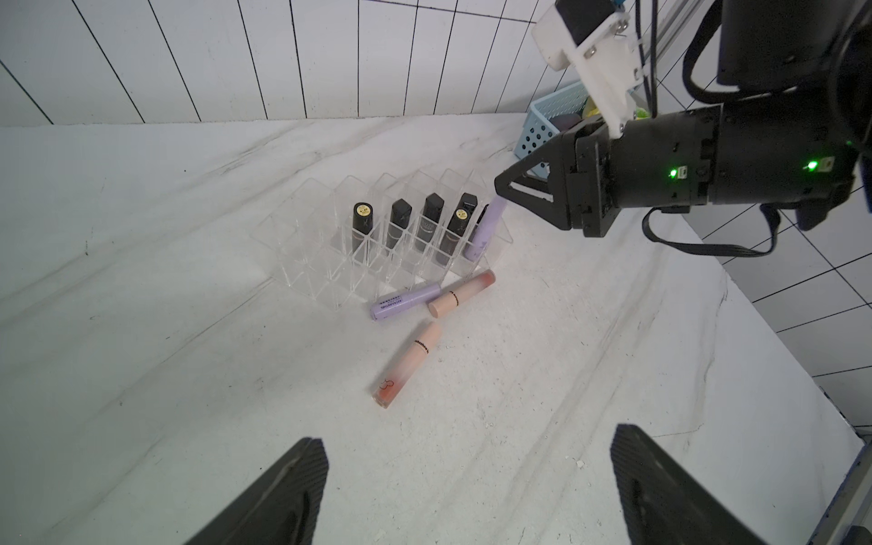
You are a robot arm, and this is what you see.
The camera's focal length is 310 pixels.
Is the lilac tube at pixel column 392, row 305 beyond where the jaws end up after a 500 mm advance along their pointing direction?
no

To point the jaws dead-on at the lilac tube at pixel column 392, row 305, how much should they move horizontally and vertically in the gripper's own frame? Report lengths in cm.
6.3 cm left, 8.8 cm down

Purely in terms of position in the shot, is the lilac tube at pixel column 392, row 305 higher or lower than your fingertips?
higher

